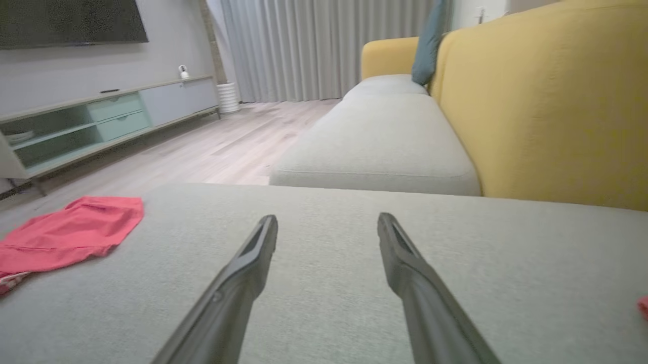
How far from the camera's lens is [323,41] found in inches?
133.36

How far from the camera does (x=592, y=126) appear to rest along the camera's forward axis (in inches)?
15.90

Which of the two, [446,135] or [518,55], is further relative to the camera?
[446,135]

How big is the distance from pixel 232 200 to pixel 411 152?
466mm

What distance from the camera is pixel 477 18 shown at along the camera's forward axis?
71.02 inches

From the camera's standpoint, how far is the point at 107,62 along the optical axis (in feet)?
6.99

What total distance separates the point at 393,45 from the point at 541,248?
106.33 inches

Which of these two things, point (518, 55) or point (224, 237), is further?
point (518, 55)

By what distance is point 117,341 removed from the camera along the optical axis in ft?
0.81

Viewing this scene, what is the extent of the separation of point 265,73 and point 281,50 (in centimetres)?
41.7

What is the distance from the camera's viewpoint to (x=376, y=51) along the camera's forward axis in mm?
2514

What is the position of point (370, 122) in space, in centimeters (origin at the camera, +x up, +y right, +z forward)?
(29.7, 17.2, 91.8)

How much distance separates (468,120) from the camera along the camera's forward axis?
77.4cm

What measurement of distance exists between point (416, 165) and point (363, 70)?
97.21 inches

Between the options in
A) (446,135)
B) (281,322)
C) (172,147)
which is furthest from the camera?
(172,147)

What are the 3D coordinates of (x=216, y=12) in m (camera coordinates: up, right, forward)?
(2.626, -1.487, 3.342)

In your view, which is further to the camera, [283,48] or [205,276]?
[283,48]

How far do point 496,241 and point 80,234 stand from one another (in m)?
0.62

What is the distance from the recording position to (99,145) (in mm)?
1850

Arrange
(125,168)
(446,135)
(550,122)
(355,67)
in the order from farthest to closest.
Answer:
(355,67) > (125,168) > (446,135) > (550,122)

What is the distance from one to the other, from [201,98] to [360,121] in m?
2.55

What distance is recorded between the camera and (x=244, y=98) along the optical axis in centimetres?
409.3

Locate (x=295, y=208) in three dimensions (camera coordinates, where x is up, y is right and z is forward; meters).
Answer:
(-0.011, -0.049, 0.428)
